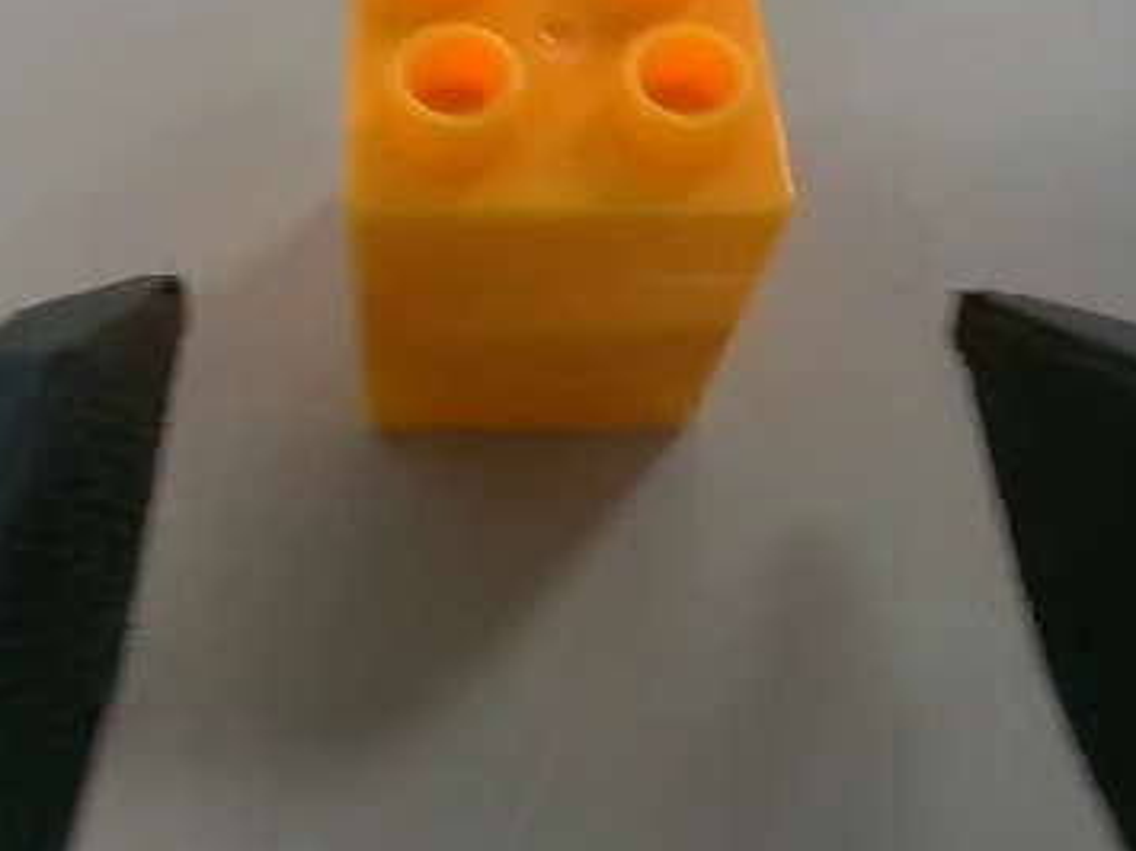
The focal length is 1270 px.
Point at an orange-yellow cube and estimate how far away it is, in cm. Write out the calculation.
Position in the image: (571, 193)
Opposite edges: (350, 147), (782, 147)
Span in pixels = 782 - 350 = 432 px
Actual span: about 3.0 cm
Distance = focal length * actual span / span in pixels = 1270 * 3.0 / 432 = 8.8 cm
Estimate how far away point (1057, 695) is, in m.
0.083
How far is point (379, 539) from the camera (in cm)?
10.8
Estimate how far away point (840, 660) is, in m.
0.101
